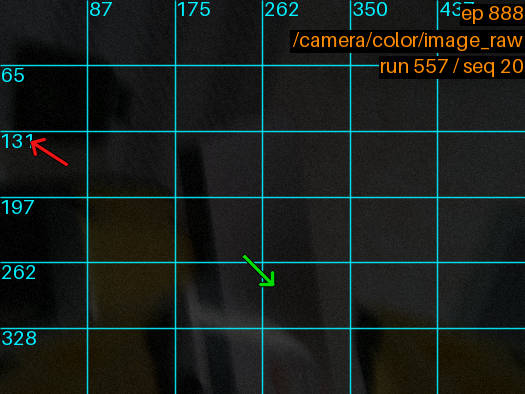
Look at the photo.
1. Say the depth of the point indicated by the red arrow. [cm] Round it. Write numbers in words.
Fourteen centimetres
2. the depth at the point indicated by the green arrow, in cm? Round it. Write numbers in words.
Nine centimetres
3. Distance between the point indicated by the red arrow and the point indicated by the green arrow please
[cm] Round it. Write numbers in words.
Thirteen centimetres
